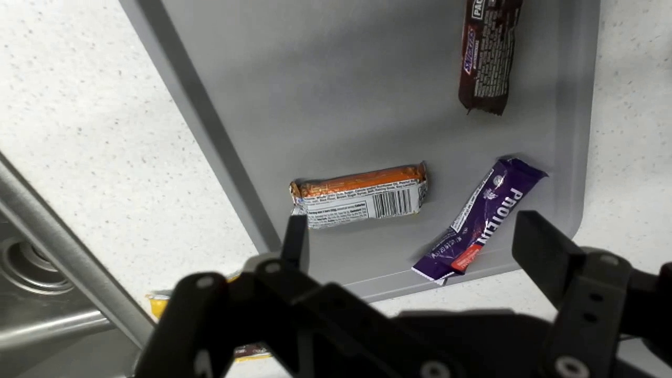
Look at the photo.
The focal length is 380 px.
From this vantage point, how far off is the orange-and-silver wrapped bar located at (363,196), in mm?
That's 325 mm.
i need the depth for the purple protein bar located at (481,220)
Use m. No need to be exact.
Somewhere near 0.35 m.
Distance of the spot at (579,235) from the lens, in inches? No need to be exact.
Depth: 16 in.
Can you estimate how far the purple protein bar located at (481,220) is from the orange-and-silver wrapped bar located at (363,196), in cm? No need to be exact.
Estimated: 11 cm.
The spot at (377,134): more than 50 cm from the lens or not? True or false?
false
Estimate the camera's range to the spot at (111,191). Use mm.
The spot at (111,191) sits about 346 mm away.
